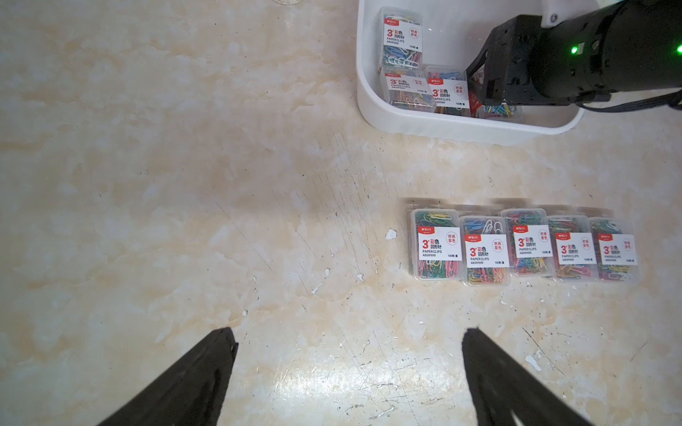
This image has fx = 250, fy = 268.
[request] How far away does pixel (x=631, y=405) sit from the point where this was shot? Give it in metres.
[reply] 0.274 metres.
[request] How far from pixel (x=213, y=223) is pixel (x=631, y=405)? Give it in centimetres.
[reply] 49.0 centimetres.
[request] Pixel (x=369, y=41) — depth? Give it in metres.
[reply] 0.284 metres.
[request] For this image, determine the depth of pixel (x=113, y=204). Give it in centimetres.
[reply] 24.9 centimetres.
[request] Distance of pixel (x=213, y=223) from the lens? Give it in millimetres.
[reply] 256 millimetres.
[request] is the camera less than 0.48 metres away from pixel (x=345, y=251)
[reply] Yes.
